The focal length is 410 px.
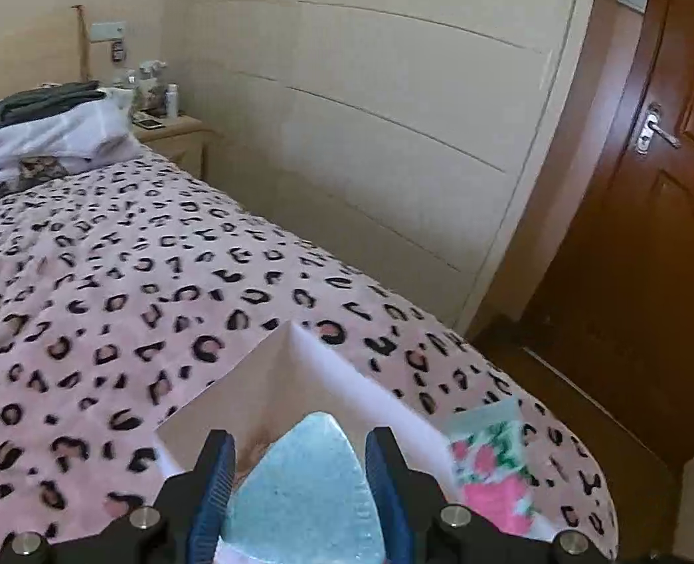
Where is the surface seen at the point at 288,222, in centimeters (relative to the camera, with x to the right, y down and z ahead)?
(-20.8, -21.8, 145.7)

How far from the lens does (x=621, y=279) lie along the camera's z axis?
3.751 feet

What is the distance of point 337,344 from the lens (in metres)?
0.460

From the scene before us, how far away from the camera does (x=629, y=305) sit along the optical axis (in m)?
1.148

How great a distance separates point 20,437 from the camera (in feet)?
0.896

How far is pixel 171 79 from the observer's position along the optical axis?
5.434ft

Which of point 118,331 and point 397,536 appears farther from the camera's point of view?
point 118,331

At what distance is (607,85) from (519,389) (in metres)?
1.040

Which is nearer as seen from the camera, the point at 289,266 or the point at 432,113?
the point at 289,266

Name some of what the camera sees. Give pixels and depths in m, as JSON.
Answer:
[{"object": "bed", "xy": [14, 321], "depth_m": 0.384}, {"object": "white box", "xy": [346, 381], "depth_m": 0.217}, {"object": "folded clothes", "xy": [34, 149], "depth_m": 0.670}]

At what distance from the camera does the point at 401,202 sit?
111.7cm

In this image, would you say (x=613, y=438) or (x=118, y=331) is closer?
(x=118, y=331)

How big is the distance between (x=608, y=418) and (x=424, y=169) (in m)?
1.173

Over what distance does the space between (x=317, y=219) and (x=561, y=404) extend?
1.090 m

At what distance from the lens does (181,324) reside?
1.427ft

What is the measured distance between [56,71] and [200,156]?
0.767 metres

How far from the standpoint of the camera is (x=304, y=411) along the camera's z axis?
24.9cm

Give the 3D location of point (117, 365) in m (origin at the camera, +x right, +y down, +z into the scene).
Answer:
(-0.238, 0.083, 0.371)
